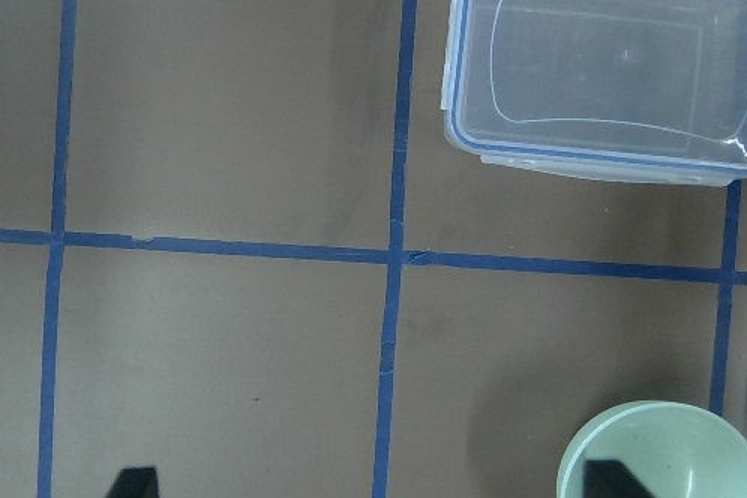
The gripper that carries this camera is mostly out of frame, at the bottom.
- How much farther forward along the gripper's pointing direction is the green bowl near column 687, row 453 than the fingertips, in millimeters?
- Still 319 mm.
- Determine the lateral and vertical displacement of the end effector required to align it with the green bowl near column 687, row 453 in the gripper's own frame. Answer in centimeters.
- It's 25.1 cm to the right and 13.2 cm down in the gripper's frame.
